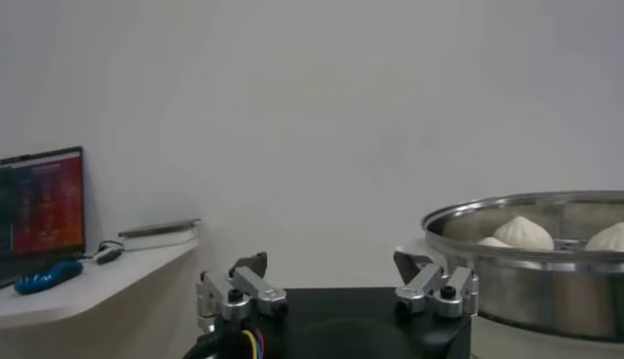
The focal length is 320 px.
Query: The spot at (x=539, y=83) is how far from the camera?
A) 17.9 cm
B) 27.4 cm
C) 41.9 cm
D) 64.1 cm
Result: D
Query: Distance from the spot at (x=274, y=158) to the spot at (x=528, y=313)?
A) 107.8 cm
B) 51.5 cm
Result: B
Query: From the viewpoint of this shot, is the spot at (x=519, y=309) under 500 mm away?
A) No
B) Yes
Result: B
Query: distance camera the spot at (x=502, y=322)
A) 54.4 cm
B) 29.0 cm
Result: B
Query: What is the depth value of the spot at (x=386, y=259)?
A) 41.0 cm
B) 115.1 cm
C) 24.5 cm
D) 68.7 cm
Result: D
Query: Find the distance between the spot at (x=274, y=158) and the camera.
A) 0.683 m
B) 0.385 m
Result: A
